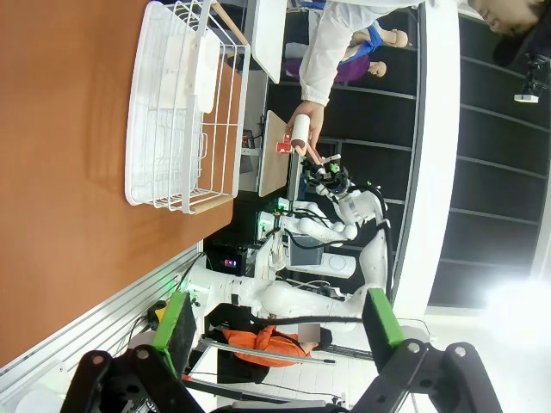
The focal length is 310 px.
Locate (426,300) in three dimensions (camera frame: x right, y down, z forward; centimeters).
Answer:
(174.6, 103.4, 321.6)

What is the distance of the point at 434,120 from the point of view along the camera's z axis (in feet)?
9.398

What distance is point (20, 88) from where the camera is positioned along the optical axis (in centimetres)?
27.0

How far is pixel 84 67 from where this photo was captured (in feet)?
1.247

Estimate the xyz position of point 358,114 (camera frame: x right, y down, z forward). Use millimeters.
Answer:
(886, -1033, 3135)

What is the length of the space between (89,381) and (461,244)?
12.404 ft

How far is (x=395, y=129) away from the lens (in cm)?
309.8

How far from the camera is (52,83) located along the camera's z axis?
324 millimetres

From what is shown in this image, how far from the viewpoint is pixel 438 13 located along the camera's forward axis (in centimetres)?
261.0

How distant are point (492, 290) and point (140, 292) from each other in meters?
3.971

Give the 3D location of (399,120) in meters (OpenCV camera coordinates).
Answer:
(1.335, -0.976, 3.070)

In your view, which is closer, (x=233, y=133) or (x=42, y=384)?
(x=42, y=384)

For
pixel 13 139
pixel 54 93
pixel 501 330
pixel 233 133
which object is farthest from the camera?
pixel 501 330

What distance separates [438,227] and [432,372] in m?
3.395

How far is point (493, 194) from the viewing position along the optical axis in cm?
296.3

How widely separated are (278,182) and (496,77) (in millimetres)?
2830

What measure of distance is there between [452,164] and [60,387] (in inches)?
136.66

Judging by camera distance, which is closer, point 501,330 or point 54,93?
point 54,93

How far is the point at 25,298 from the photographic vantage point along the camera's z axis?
1.036 feet

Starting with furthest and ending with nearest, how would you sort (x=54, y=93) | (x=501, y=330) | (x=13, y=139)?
(x=501, y=330) → (x=54, y=93) → (x=13, y=139)

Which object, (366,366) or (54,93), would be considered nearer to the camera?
(54,93)

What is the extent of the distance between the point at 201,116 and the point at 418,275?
3129 millimetres

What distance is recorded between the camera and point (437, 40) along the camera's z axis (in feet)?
8.810
